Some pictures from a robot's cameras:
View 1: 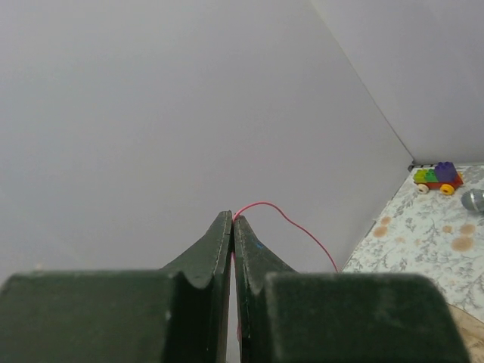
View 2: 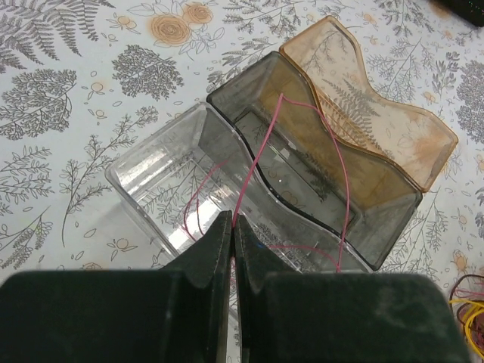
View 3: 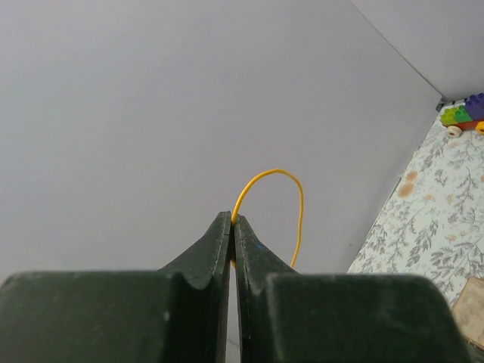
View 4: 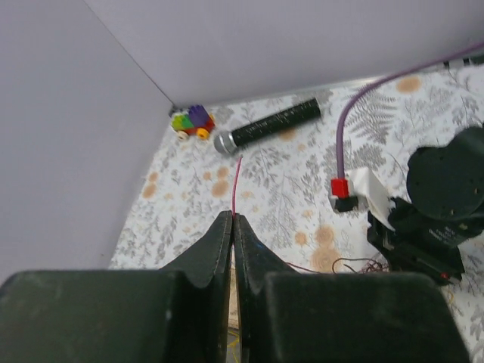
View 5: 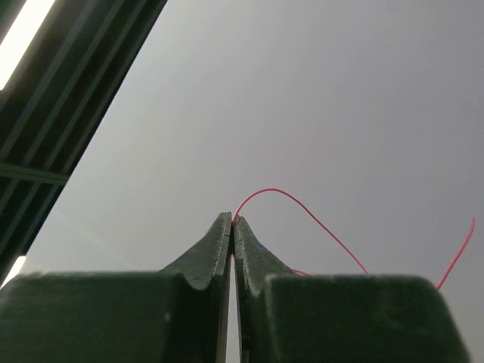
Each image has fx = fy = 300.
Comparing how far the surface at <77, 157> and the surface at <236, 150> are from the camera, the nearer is the surface at <236, 150>.
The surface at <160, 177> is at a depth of 57.2 cm.
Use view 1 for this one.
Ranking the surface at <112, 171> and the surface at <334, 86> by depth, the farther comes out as the surface at <334, 86>.
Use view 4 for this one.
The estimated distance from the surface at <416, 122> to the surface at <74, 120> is 65.3 cm.
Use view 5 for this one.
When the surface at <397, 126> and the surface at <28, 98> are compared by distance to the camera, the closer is the surface at <397, 126>.
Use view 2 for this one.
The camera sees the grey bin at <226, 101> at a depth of 22.8 cm.
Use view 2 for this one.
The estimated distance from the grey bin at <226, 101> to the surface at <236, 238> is 14.5 cm.
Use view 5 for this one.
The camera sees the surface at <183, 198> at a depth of 55.5 cm.
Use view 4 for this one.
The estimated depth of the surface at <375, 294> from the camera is 3.2 cm.
